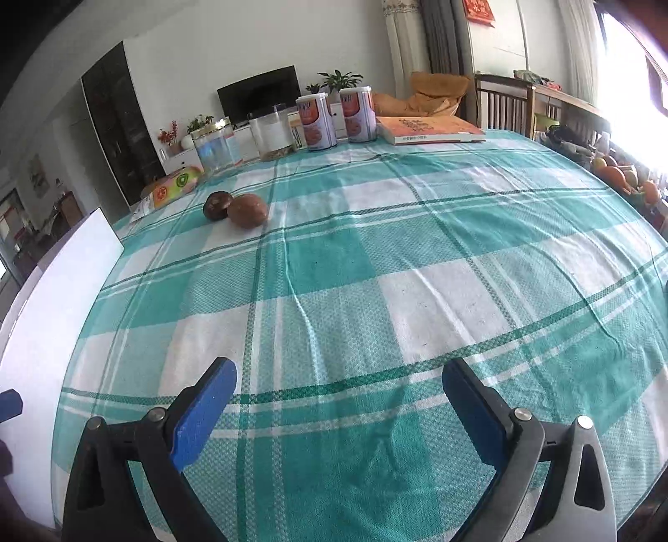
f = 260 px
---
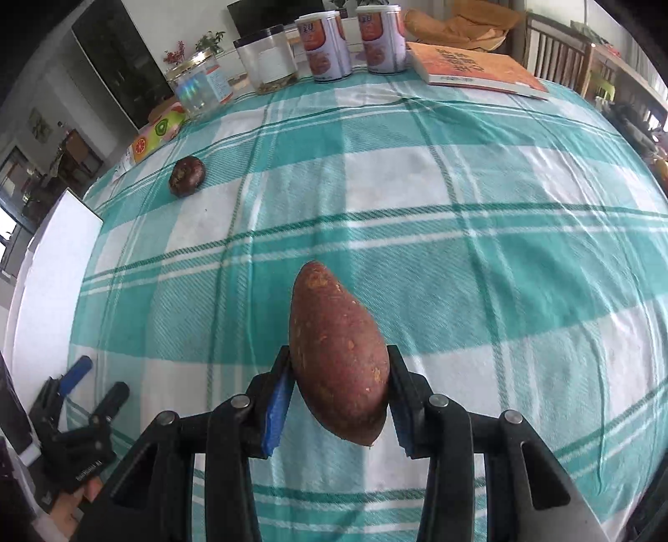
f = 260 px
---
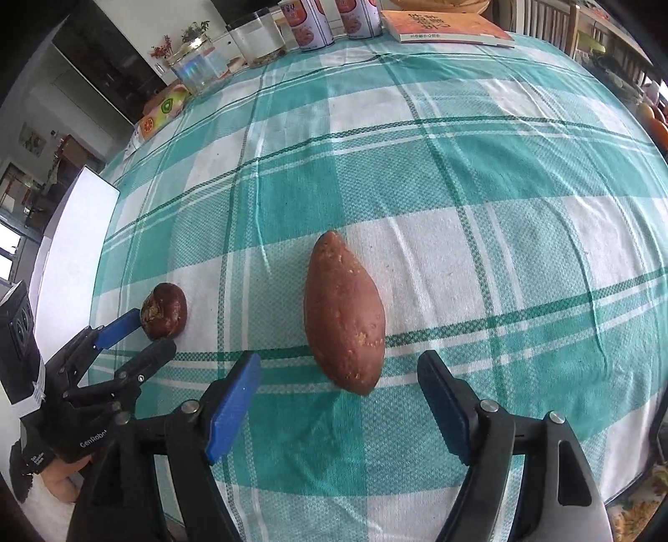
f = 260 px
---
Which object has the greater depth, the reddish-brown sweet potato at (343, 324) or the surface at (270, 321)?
surface at (270, 321)
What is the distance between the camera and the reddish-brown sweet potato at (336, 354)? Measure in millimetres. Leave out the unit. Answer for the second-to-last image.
88
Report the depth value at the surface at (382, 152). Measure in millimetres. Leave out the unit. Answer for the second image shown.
198
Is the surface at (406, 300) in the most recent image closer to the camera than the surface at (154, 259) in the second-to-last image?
Yes.
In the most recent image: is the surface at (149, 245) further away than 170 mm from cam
Yes.
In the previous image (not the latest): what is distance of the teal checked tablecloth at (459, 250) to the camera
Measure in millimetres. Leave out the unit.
148
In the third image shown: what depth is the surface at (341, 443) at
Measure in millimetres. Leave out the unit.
126
